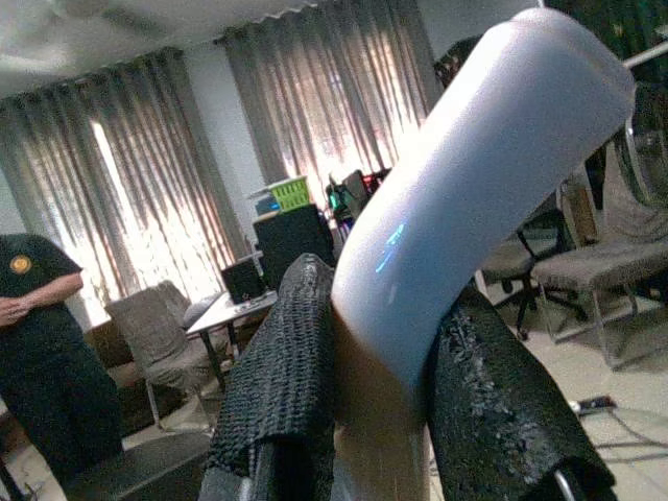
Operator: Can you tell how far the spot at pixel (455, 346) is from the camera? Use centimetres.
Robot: 6.8
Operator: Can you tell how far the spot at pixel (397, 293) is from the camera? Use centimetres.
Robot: 7.1
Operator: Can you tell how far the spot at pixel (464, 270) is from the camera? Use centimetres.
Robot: 7.2
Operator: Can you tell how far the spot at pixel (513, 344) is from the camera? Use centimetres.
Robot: 6.8
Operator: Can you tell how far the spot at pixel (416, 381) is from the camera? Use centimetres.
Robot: 7.4
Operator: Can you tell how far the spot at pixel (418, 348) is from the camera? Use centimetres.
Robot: 7.2
